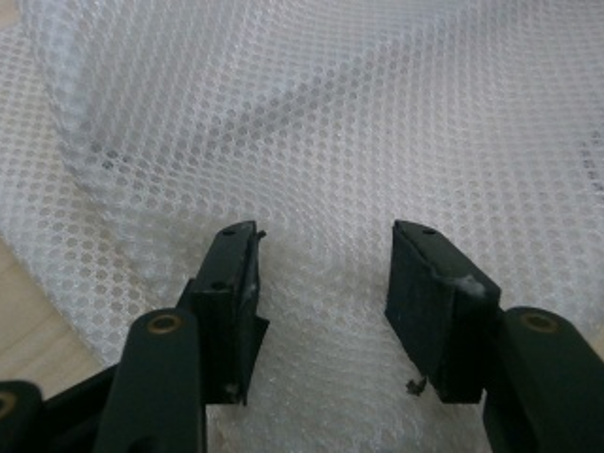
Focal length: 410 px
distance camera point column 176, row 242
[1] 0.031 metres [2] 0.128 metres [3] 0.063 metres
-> [2]
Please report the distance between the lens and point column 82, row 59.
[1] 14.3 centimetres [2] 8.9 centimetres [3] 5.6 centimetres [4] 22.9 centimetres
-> [1]
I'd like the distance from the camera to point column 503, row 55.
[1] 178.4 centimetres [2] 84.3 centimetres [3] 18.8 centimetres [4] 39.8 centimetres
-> [3]
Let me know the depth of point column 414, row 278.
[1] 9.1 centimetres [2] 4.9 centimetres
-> [1]
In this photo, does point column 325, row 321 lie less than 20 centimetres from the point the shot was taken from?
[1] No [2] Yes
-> [2]
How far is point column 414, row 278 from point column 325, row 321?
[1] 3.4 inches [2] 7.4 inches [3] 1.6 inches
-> [3]
